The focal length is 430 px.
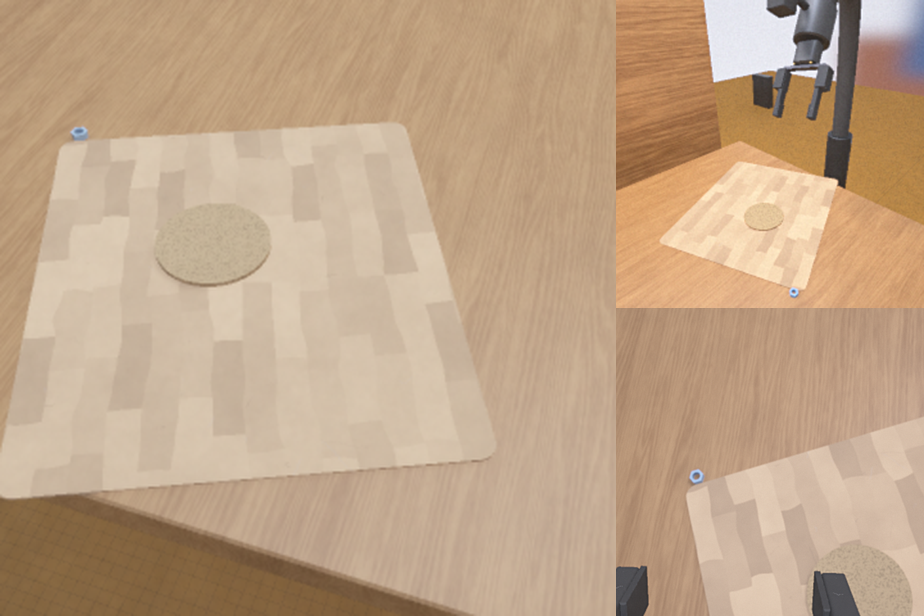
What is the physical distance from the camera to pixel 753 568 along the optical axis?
405mm

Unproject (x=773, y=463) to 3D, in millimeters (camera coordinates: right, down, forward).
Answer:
(4, 1, 440)

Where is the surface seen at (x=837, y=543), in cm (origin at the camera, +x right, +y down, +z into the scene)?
(6.4, 7.6, 40.4)

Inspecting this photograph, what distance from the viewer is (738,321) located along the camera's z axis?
51.3 cm

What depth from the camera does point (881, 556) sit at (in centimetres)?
39.1

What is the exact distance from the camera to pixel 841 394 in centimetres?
46.1

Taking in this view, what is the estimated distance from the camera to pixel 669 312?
0.53m

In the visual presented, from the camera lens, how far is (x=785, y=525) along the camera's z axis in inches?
16.37

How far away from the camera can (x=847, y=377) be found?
468 millimetres

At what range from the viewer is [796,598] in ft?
1.28

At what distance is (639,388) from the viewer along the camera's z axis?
49.6 cm

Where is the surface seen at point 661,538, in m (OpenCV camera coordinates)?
(-0.110, 0.077, 0.428)
